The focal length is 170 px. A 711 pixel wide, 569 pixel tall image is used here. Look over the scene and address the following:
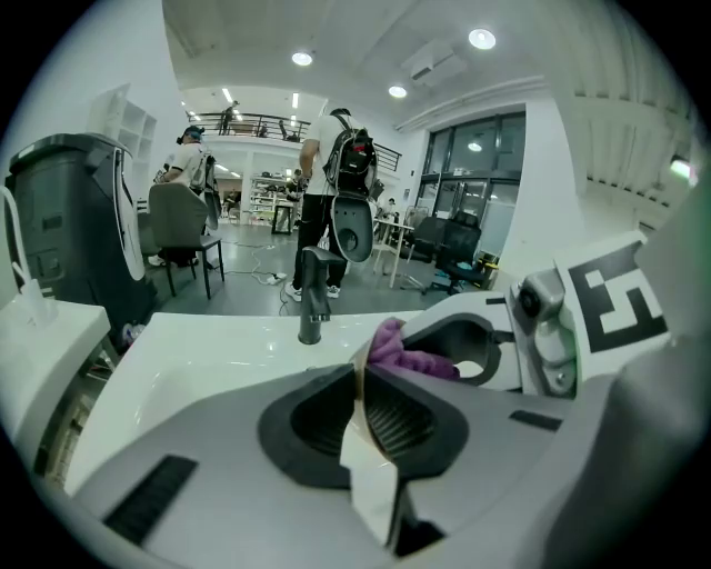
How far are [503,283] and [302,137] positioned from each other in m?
5.763

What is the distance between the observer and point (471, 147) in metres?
3.069

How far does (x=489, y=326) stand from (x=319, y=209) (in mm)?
1088

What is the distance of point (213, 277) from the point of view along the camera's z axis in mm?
1223

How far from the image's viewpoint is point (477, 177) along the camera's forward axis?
3.065m

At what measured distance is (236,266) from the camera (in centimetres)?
153.3

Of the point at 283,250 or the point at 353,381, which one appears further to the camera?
the point at 283,250

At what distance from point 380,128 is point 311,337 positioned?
6436 millimetres

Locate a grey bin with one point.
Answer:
(67, 221)

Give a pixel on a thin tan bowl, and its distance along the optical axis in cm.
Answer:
(361,392), 10.0 cm

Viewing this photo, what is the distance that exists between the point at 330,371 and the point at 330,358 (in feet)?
0.651

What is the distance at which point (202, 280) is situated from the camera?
1127mm

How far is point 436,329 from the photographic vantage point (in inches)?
4.45

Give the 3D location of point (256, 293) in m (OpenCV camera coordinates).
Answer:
(-0.780, 0.090, 1.196)

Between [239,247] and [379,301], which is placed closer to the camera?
[379,301]

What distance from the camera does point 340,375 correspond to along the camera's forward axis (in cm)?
9.3

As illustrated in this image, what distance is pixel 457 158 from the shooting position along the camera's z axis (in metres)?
3.506

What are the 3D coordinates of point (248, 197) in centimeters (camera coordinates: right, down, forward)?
(-277.0, -220.1, 360.6)

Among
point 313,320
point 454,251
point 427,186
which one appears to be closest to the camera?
point 313,320
